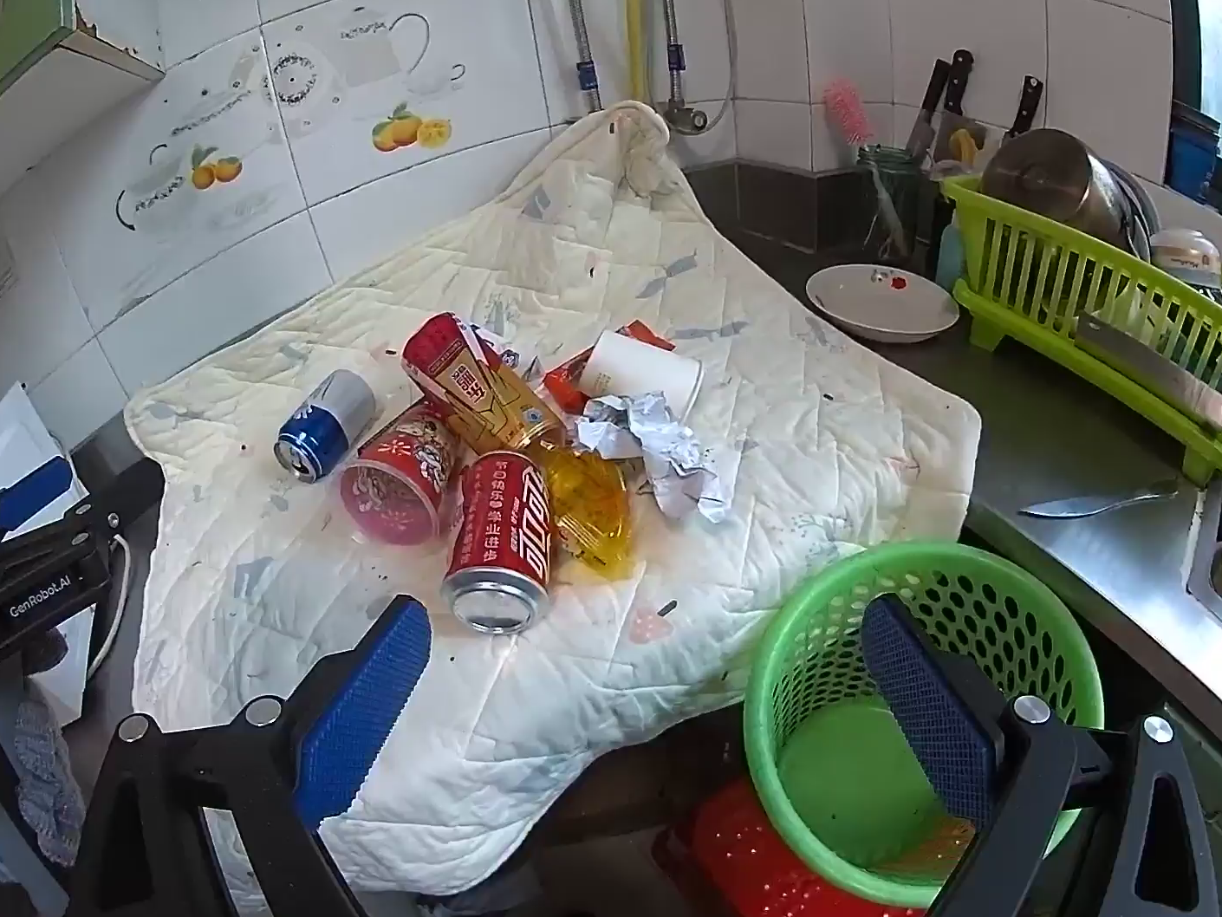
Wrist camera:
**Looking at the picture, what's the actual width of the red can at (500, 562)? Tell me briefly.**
Maybe 5.7 cm.

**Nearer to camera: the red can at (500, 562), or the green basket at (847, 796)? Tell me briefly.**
Should be the red can.

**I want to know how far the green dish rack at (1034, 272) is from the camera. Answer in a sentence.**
I'd estimate 40.2 cm.

